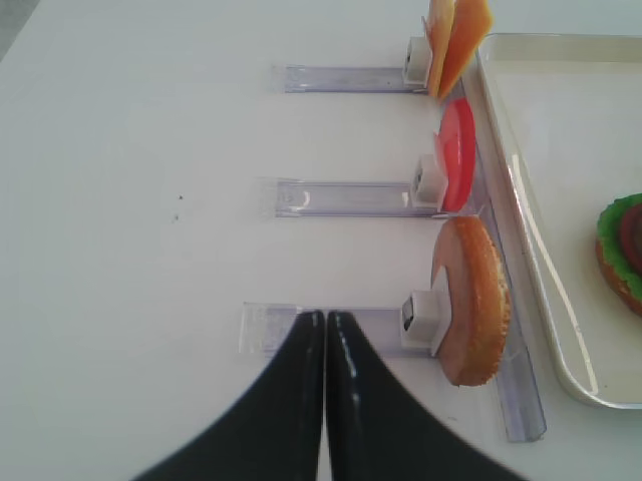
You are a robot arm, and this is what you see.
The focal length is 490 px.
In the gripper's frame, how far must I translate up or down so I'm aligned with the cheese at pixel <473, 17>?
up: 7.6 cm

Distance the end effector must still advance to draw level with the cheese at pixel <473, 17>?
32.7 cm

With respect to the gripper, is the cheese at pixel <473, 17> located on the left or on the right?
right

